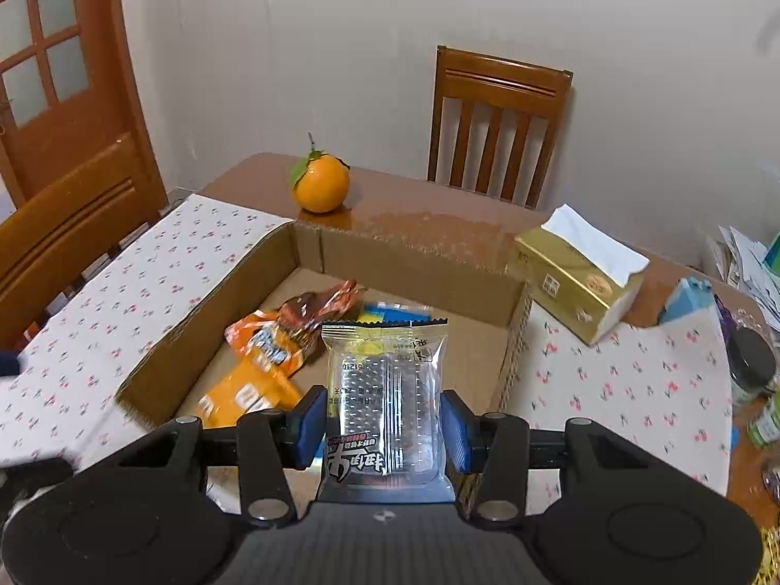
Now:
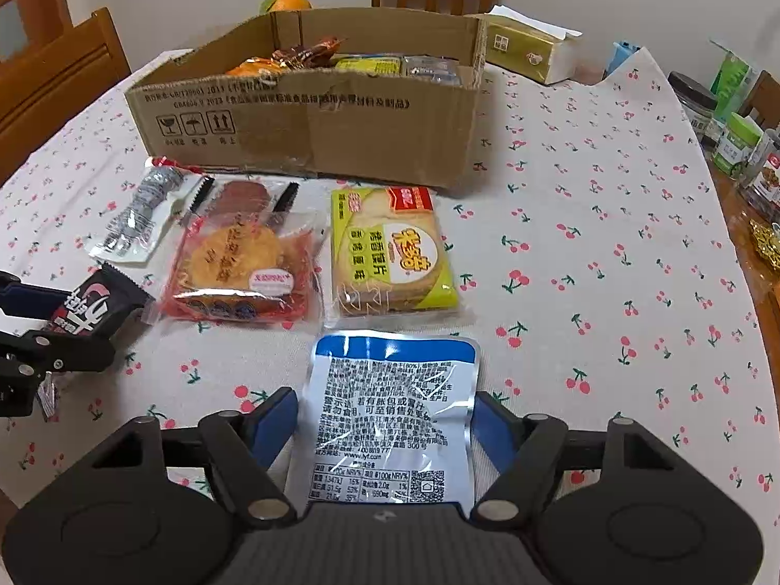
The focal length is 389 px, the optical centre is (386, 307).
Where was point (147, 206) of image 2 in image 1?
hidden
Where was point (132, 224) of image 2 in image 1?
hidden
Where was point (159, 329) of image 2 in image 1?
out of view
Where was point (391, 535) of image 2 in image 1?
on the gripper
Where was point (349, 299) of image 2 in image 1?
out of view
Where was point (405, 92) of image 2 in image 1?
hidden
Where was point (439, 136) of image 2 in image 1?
hidden
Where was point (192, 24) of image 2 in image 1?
[251, 101]
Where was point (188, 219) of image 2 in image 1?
hidden
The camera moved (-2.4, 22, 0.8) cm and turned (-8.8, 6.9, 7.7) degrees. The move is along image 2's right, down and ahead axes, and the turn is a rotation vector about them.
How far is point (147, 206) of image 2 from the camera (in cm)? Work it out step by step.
Same point in image 1: hidden, so can't triangulate
Depth ≈ 22.2 cm
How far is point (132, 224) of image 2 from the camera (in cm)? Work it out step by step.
Same point in image 1: hidden, so can't triangulate
Depth ≈ 21.5 cm
